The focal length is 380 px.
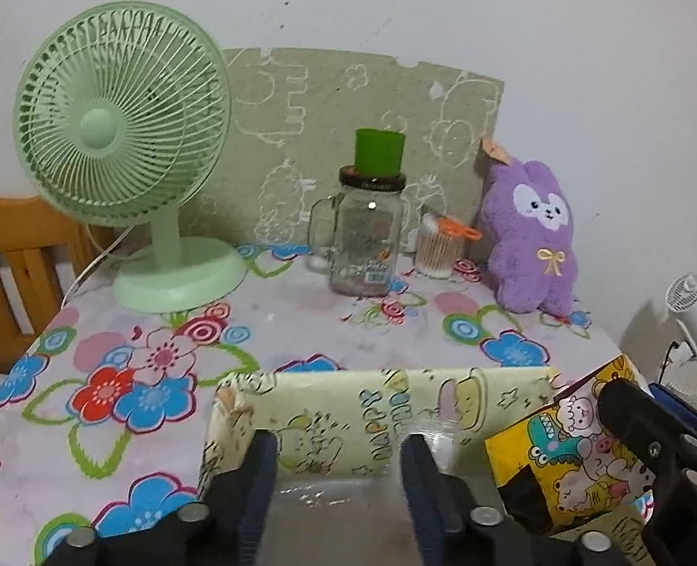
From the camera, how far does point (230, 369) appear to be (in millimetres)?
315

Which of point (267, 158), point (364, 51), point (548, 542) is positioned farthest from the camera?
point (267, 158)

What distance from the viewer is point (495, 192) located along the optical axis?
471 mm

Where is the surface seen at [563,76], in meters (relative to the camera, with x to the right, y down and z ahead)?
(0.313, -0.318, 0.442)

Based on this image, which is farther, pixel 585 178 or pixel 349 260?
pixel 585 178

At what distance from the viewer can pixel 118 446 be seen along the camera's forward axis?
22.7 centimetres

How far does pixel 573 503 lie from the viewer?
108mm

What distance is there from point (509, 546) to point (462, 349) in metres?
0.32

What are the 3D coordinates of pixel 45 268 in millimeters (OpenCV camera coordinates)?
(-503, -47, 496)

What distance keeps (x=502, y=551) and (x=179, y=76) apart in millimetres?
330

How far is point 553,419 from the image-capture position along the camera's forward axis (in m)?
0.13

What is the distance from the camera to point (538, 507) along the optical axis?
120 millimetres

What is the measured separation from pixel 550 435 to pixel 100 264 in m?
0.57

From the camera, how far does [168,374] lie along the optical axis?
301 mm

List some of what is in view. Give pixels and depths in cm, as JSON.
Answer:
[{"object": "cotton-swab tub", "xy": [438, 247], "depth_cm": 48.1}, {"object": "open yellow cartoon-print box", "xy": [363, 406], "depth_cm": 18.7}, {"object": "green desk fan", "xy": [126, 156], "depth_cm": 26.5}, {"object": "yellow printed pack", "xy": [575, 455], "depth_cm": 11.7}, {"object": "purple plush rabbit", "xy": [535, 231], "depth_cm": 43.7}]

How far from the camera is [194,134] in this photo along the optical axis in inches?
11.13

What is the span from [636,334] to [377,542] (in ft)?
2.66
